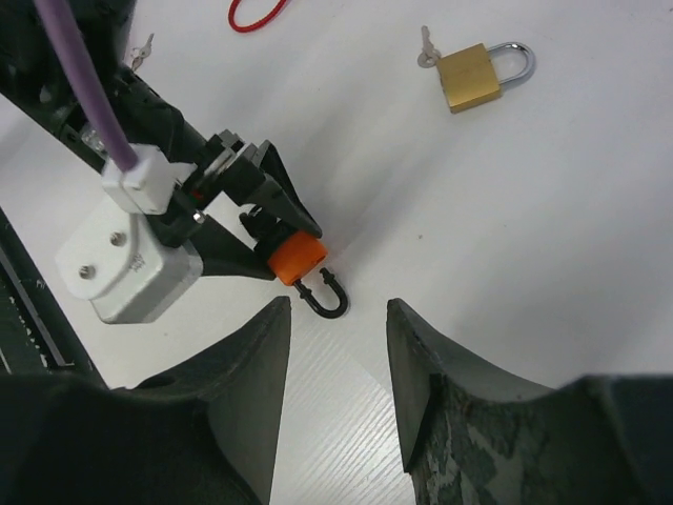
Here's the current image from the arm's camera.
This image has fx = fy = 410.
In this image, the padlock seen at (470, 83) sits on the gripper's right.
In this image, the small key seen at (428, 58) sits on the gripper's right.
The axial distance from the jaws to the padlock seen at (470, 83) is 23.0 cm.
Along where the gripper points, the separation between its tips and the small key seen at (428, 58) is 28.1 cm.
